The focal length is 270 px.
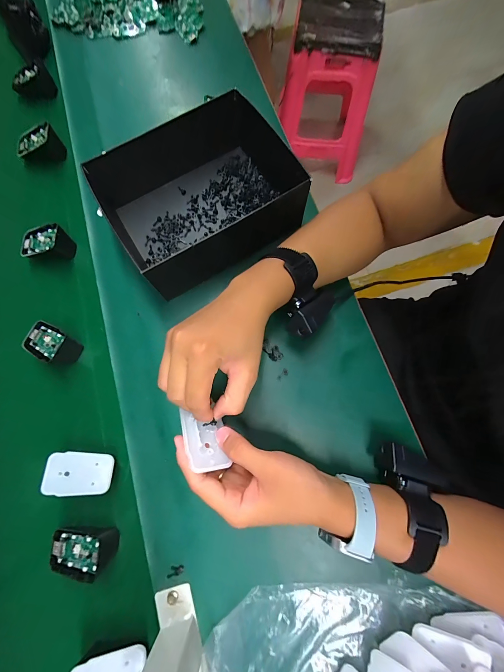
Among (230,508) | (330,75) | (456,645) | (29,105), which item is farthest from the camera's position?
(330,75)

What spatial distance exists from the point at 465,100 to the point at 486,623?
0.521m

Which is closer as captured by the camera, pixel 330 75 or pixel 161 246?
pixel 161 246

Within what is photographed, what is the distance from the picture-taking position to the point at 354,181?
4.556 feet

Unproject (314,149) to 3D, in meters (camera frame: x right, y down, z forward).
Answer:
(0.295, -0.873, 1.272)

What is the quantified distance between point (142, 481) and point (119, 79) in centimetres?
70.2

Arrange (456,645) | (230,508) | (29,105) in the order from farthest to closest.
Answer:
1. (29,105)
2. (456,645)
3. (230,508)

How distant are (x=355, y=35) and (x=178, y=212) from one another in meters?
1.243

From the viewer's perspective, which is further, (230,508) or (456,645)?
(456,645)

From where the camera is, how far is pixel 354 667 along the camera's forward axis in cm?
27.7

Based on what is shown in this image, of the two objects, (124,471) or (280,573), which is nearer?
(280,573)

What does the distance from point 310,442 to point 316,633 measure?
7.50 inches

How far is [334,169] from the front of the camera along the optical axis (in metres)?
1.538

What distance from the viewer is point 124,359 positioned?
0.365 m

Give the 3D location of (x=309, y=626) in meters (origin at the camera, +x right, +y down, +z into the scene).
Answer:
(0.062, 0.312, 0.291)

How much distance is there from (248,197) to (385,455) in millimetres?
393

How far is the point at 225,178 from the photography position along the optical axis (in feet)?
1.412

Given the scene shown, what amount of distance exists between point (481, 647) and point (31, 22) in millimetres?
1169

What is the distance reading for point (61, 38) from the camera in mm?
532

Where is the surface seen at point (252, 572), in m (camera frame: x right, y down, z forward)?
(0.001, 0.266, 0.305)

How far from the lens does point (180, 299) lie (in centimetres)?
38.3

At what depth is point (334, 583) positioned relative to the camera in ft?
0.979

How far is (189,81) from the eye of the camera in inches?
20.76
